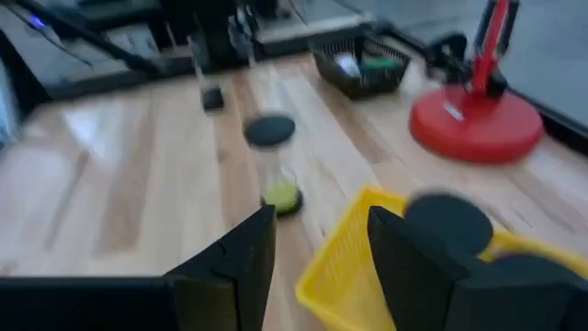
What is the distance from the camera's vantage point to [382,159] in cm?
36.1

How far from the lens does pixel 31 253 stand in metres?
0.302

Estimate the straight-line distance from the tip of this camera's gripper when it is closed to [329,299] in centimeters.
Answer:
14.1

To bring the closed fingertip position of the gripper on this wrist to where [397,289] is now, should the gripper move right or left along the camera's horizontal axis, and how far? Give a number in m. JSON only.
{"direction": "right", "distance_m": 0.018}

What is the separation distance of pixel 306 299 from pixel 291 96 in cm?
37.6

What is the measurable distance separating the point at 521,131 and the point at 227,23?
50.4cm

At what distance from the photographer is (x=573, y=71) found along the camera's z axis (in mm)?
2176

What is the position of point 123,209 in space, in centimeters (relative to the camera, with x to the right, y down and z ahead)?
(-19.4, 4.7, 33.7)

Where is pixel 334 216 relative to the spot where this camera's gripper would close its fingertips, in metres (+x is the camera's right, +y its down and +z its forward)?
(0.030, 0.031, 0.194)

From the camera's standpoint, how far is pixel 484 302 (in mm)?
50

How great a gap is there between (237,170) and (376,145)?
0.178 meters

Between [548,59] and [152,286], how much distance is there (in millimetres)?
3194

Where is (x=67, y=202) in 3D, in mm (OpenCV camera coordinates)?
(-271, 42, 354)

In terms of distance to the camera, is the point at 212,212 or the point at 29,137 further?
the point at 29,137

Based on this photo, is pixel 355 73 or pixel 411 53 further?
pixel 411 53

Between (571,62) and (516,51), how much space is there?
37.9 centimetres

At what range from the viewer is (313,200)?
1.057 feet

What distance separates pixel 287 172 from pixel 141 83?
414 mm

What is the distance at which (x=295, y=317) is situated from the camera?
232mm

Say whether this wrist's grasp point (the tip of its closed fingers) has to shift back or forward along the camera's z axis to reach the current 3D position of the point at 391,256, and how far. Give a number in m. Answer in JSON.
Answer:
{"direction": "back", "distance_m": 0.024}

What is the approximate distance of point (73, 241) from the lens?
0.309m

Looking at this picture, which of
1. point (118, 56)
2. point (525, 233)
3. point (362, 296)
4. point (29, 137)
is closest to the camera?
point (362, 296)

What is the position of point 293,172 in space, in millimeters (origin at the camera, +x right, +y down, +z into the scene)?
(-2, 5, 358)

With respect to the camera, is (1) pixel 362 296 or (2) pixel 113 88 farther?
(2) pixel 113 88

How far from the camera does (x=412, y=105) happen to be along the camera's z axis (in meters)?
0.408

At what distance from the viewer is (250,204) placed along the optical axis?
0.326 m

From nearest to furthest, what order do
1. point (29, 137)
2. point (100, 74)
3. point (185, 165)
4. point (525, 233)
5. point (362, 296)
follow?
point (362, 296), point (525, 233), point (185, 165), point (29, 137), point (100, 74)
